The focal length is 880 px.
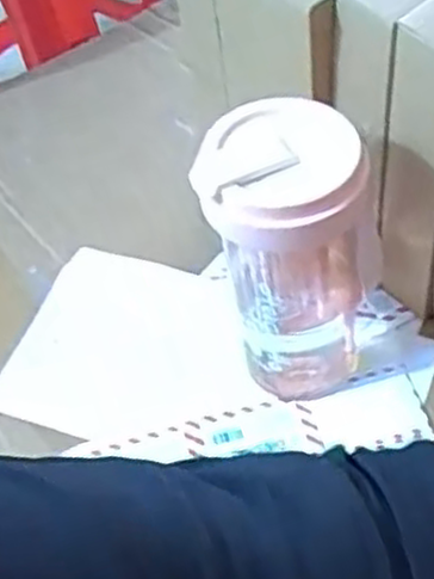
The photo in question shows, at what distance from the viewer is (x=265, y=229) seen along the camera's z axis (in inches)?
16.31

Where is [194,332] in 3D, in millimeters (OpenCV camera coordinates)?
(-15, 30, 628)

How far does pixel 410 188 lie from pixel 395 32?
0.096m

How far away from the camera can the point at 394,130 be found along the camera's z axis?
47.3cm

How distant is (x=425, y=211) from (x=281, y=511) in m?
0.274

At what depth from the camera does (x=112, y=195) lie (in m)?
0.710

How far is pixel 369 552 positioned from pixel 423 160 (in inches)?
10.30

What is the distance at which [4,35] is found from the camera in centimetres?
197.2

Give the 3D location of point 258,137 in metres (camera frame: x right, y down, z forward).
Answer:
(0.021, -0.074, 0.436)

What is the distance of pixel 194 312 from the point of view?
62.7 cm

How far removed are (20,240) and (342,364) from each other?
10.30 inches

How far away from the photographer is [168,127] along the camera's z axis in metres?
0.710

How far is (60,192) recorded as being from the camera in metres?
0.711

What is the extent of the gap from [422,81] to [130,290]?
0.887ft

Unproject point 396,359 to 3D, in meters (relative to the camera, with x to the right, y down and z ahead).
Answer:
(0.114, 0.045, 0.551)

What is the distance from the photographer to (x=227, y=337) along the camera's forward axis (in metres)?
0.622

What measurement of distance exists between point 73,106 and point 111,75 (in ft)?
0.149

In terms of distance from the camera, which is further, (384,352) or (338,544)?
(384,352)

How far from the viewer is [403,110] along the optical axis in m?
0.462
